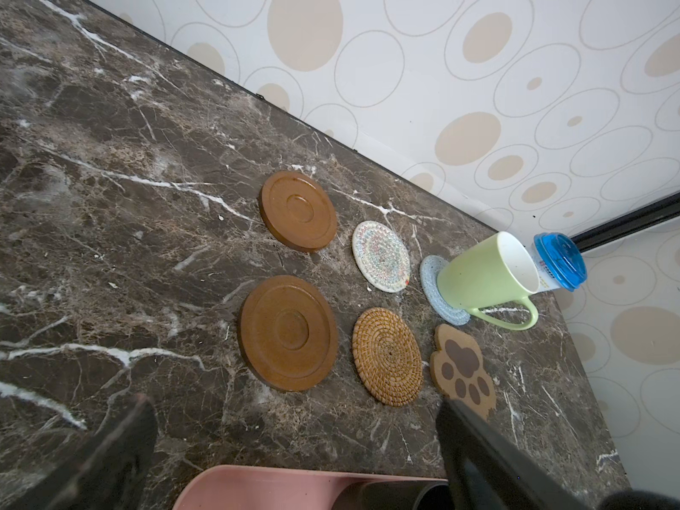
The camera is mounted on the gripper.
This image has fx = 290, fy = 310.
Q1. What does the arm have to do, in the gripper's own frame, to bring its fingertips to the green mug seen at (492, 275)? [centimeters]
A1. Right: 25.2 cm, then down: 9.7 cm, then forward: 25.1 cm.

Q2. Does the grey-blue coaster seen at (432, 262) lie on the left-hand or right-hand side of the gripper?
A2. Right.

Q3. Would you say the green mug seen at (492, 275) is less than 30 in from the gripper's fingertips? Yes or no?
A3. Yes.

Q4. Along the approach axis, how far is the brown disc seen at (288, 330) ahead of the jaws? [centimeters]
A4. Approx. 16.9 cm.

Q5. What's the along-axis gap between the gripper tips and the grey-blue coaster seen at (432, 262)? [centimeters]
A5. Approx. 34.5 cm.

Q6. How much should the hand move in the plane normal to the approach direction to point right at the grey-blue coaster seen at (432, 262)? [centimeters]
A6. Right: 22.4 cm, then down: 13.0 cm.

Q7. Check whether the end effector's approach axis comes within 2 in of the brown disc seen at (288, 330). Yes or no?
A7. No.

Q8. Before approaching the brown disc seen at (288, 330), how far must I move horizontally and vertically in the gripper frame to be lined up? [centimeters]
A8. Left: 0.7 cm, then down: 10.8 cm.

